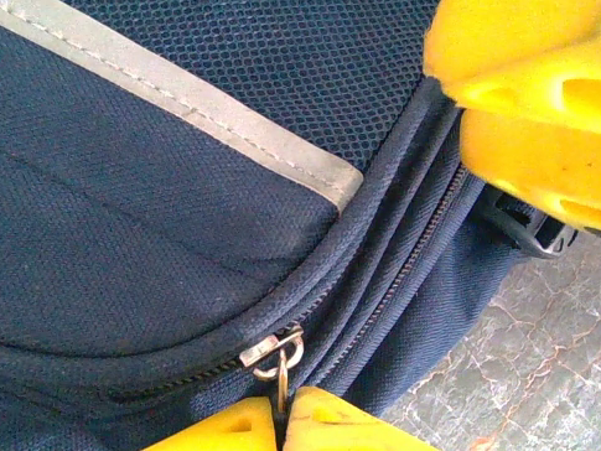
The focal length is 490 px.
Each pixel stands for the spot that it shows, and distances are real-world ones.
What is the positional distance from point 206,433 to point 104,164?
59 mm

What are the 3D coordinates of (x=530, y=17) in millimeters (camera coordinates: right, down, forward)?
(27, -25, 59)

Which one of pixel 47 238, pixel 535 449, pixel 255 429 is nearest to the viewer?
pixel 255 429

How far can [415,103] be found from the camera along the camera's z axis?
0.12m

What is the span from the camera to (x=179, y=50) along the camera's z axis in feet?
0.35

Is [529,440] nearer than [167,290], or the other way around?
[167,290]

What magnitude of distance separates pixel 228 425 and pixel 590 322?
19.1 centimetres

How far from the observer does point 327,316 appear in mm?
111

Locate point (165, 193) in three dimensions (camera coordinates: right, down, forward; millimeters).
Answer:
(-29, -7, 104)

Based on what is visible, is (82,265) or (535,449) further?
(535,449)

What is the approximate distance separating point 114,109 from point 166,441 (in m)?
0.07

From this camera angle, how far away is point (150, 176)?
0.338 ft

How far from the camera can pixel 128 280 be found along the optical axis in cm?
10.2

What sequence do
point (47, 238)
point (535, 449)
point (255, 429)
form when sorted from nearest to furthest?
1. point (255, 429)
2. point (47, 238)
3. point (535, 449)

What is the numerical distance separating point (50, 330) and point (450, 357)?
149 millimetres

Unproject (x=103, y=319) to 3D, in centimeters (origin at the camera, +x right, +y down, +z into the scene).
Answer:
(-4.1, 1.9, 9.9)

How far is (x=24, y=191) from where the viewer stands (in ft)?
0.32

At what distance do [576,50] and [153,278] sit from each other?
0.08 m

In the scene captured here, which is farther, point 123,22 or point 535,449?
point 535,449

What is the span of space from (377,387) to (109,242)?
0.259 feet

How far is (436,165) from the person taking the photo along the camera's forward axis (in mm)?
124

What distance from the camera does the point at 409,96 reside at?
11.8 cm

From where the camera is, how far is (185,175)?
0.10 m
